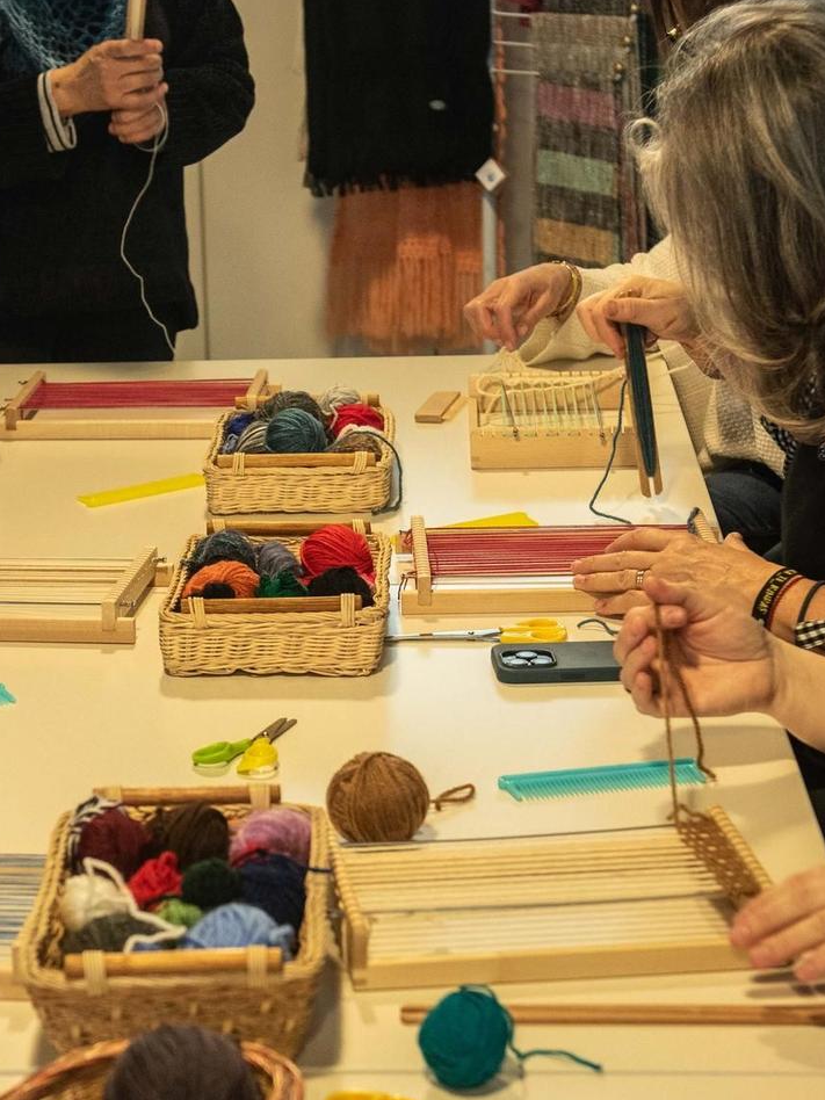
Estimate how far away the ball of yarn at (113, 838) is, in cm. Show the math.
Endpoints: (79, 826), (151, 852)
Physical size ≈ 5.6 cm
Apparent size = √((151 − 79)² + (852 − 826)²) = 77 px
Focal length ≈ 2080 px
Distance = focal length × physical size ÷ apparent size = 2080 × 5.6 ÷ 77 = 151.3 cm
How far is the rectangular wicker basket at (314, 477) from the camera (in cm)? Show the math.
Endpoints: (206, 497), (401, 461)
Physical size ≈ 24.5 cm
Apparent size = √((401 − 206)² + (497 − 461)²) = 198 px
Distance = focal length × physical size ÷ apparent size = 2080 × 24.5 ÷ 198 = 257.4 cm
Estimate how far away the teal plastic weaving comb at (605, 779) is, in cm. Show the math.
Endpoints: (499, 789), (705, 769)
Physical size ≈ 18.0 cm
Apparent size = √((705 − 499)² + (789 − 769)²) = 207 px
Distance = focal length × physical size ÷ apparent size = 2080 × 18.0 ÷ 207 = 180.9 cm
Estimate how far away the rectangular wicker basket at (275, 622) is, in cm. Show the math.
Endpoints: (162, 600), (390, 600)
Physical size ≈ 22.5 cm
Apparent size = 390 − 162 = 228 px
Distance = focal length × physical size ÷ apparent size = 2080 × 22.5 ÷ 228 = 205.3 cm
